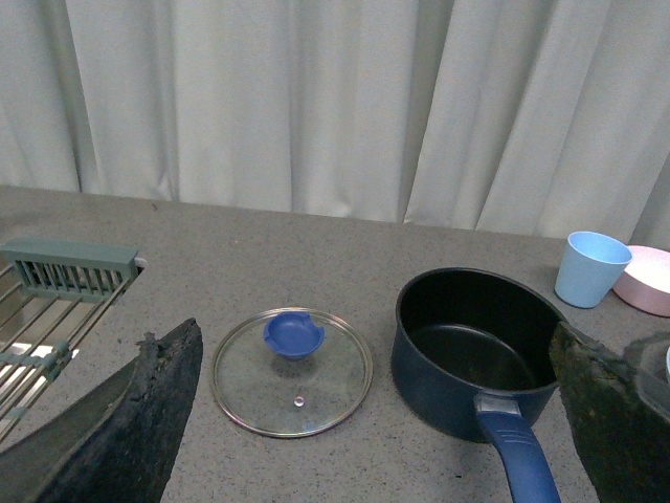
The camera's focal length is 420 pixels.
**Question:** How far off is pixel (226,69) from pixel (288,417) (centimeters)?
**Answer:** 49.9 centimeters

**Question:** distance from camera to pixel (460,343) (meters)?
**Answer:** 0.482 meters

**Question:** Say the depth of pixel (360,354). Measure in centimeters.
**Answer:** 46.6 centimeters

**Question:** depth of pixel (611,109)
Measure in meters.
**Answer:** 0.603 meters

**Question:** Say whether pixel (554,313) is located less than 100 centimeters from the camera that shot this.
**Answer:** yes

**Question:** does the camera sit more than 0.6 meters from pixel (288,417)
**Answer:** no

